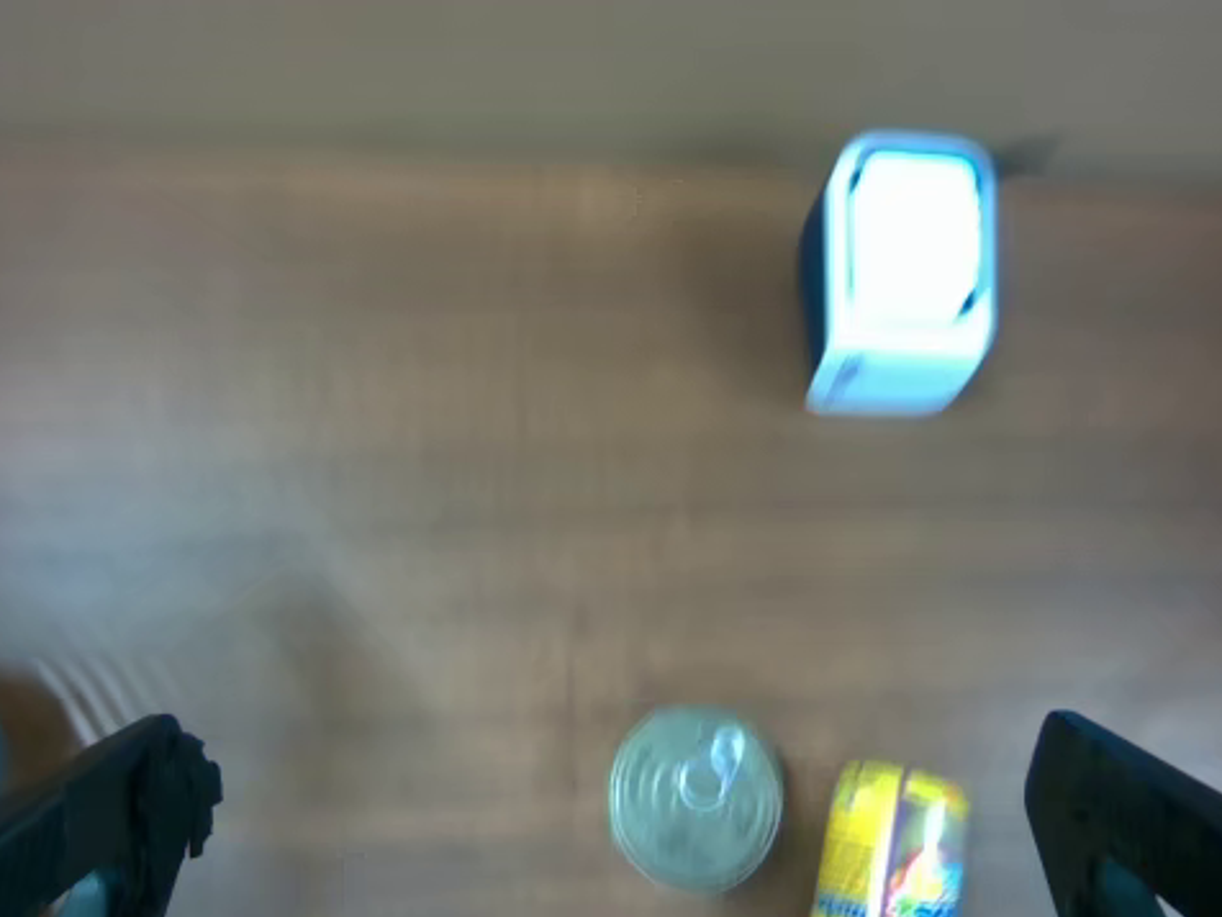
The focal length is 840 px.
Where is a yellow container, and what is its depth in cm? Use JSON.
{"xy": [897, 833], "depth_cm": 34.3}
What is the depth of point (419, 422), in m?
0.447
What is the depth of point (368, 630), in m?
0.403
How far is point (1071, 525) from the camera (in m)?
0.467
